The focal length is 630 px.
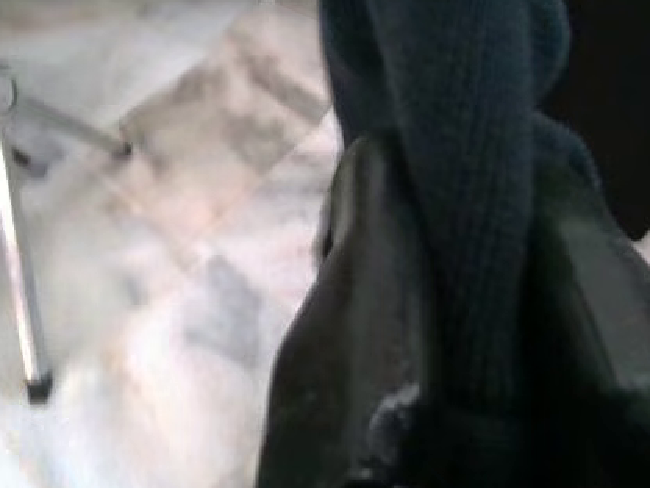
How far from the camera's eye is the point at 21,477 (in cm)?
75.6

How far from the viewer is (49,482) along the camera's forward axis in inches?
29.61

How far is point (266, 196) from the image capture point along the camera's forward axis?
3.293 ft

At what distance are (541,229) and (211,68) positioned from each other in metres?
1.221

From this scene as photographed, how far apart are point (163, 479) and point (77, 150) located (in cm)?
59.6

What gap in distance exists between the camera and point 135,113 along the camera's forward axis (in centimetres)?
114.1

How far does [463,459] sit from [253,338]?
80.5cm

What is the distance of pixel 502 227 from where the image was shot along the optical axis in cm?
6.2

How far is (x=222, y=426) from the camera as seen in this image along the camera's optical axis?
78.3 cm

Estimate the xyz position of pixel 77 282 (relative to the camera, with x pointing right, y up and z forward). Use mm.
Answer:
(-353, -55, 919)

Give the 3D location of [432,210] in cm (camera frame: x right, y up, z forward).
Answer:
(1.1, 0.3, 6.4)

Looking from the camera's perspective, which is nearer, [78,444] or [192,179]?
[78,444]

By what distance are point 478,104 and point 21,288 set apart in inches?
31.83

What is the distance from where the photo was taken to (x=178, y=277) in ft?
3.010

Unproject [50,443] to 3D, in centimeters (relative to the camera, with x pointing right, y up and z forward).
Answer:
(-32.9, -24.0, 78.0)

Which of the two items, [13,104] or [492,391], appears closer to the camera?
[492,391]

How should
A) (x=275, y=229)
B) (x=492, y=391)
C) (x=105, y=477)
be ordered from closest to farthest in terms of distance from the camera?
(x=492, y=391) → (x=105, y=477) → (x=275, y=229)

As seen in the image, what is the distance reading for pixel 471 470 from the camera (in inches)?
2.42

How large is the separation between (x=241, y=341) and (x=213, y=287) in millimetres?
100

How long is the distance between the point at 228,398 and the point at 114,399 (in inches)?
5.64

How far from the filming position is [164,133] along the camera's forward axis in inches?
43.43

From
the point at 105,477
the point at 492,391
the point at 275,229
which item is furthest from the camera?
the point at 275,229

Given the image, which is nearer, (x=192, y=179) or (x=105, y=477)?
(x=105, y=477)
